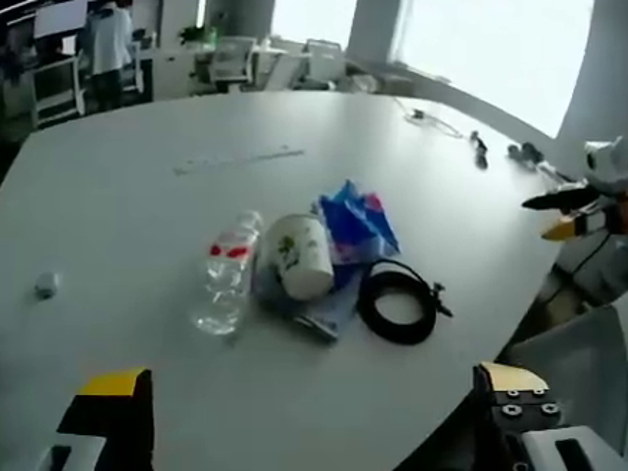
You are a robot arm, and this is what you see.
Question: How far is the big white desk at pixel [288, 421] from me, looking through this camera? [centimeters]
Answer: ~23.6 cm

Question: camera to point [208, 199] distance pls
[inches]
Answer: ~19.1 in

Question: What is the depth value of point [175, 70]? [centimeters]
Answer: ~258.4 cm

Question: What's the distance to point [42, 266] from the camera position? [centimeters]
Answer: ~30.0 cm

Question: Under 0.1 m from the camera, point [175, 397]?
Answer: nope

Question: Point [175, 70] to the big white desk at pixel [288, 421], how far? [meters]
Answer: ~3.321 m

